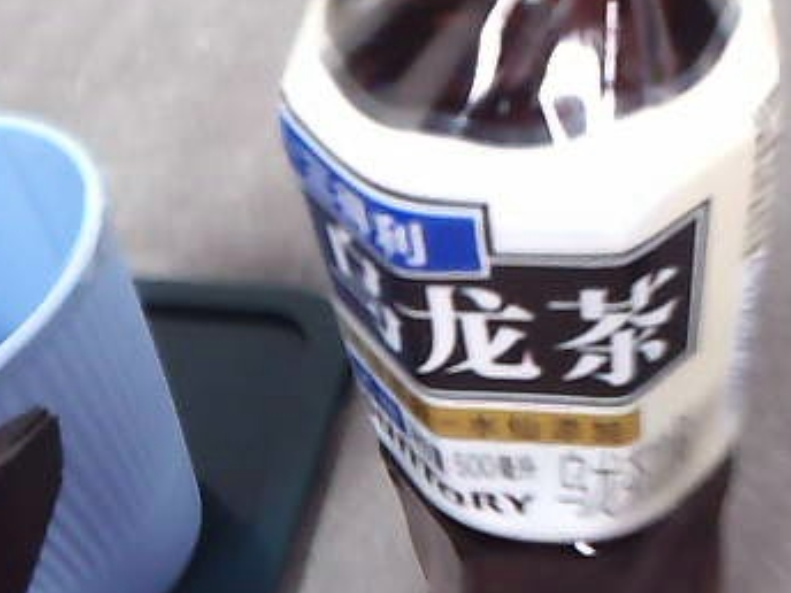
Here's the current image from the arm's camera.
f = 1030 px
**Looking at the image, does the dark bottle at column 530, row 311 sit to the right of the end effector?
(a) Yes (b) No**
(a) Yes

